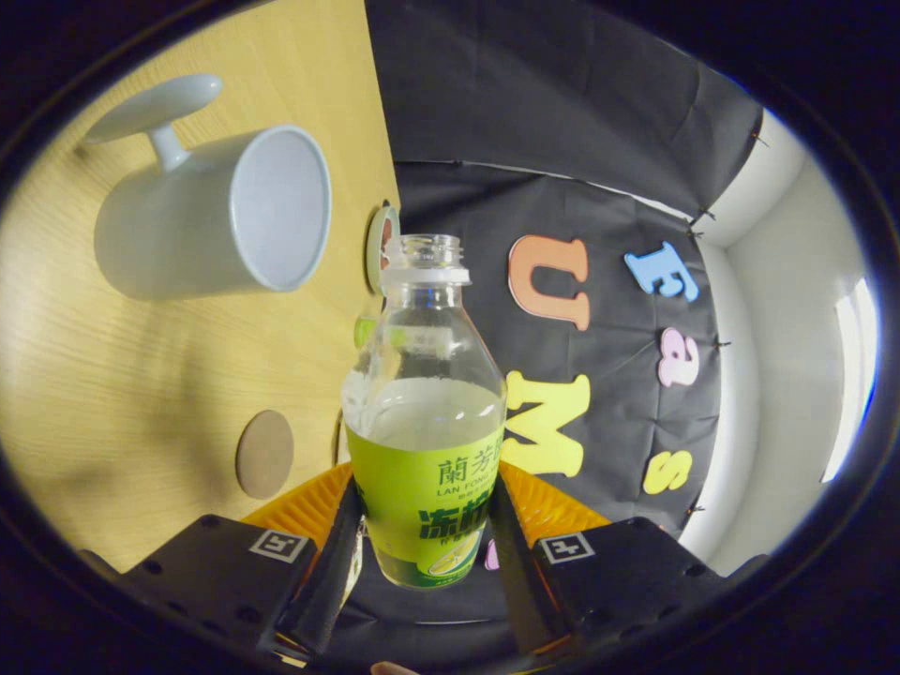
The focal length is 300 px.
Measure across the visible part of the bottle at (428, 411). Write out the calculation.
Real size ≈ 5.5 cm
Endpoints: (344, 416), (505, 407)
Apparent size = √((505 - 344)² + (416 - 407)²) = 161 px
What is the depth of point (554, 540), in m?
0.07
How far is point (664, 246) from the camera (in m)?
0.88
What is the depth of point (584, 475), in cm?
74.3
